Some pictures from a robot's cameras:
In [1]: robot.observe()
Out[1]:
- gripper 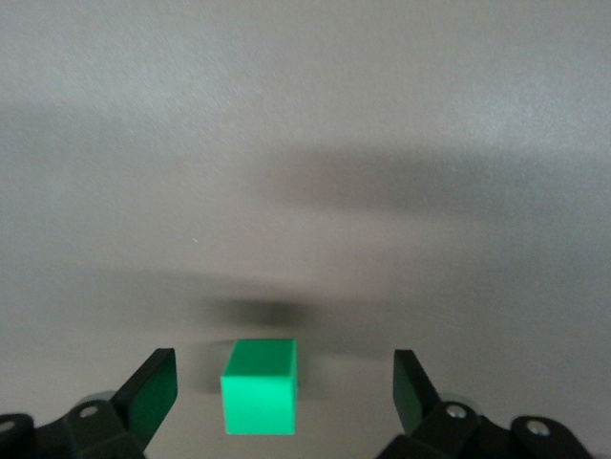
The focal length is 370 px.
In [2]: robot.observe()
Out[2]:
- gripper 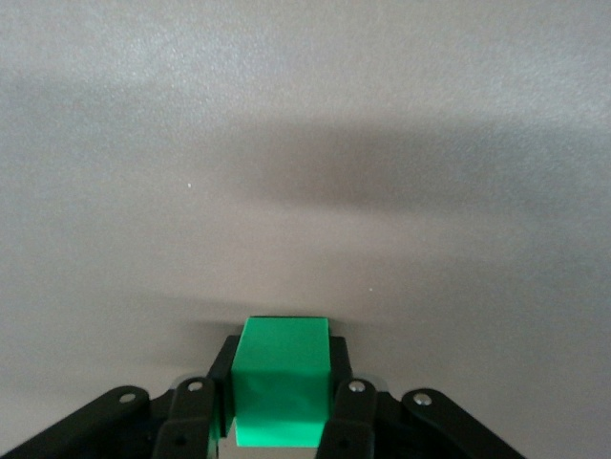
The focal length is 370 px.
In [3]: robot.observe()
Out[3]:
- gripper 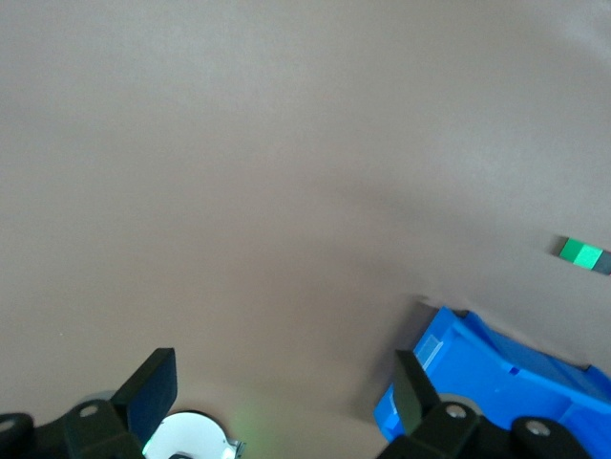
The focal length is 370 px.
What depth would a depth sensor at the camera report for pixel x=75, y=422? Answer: 3.9 in
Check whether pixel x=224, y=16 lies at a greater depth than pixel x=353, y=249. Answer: no
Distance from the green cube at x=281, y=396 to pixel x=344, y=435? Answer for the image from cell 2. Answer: 1.8 in
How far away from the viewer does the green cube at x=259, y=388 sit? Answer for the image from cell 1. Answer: 7.0 in
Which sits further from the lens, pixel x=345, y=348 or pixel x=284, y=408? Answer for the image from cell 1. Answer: pixel x=345, y=348
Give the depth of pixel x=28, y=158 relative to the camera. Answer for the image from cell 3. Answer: 22.8 in
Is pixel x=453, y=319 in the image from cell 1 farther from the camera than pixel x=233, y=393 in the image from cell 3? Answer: no
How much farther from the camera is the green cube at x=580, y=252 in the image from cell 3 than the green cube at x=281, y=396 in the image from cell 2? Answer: 18.2 in
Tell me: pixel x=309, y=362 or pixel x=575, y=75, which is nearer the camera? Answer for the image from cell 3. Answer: pixel x=575, y=75
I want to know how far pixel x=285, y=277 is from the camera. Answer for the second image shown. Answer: 6.1 in
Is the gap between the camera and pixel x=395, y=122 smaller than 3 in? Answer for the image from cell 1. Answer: no
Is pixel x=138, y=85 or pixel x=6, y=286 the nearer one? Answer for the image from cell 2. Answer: pixel x=138, y=85
